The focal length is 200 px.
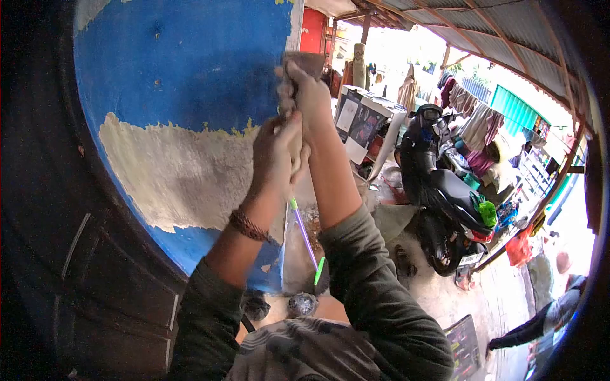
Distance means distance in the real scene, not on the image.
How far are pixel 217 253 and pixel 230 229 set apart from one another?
4.3cm

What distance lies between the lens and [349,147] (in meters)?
2.10

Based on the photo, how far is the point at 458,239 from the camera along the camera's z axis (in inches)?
40.01

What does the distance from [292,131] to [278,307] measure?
1289mm

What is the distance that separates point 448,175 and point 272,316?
1733 mm

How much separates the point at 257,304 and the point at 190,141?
1058 mm

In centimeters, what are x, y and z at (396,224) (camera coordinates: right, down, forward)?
(87.1, 36.3, 159.8)

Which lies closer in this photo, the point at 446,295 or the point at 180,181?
the point at 180,181

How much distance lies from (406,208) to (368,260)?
1.56 meters

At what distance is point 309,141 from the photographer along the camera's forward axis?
0.854 feet

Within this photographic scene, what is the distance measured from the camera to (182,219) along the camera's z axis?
0.59 meters

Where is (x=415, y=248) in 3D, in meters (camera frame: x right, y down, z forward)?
(1.054, 0.591, 1.505)

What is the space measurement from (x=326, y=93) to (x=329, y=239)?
21.0 centimetres

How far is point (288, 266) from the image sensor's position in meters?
1.45

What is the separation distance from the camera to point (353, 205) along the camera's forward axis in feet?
0.90

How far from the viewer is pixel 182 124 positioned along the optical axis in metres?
0.35

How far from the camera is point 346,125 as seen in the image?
6.787 feet

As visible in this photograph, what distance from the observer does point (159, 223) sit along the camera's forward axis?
0.61 m

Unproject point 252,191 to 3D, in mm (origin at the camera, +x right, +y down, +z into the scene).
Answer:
(-57, 9, 229)
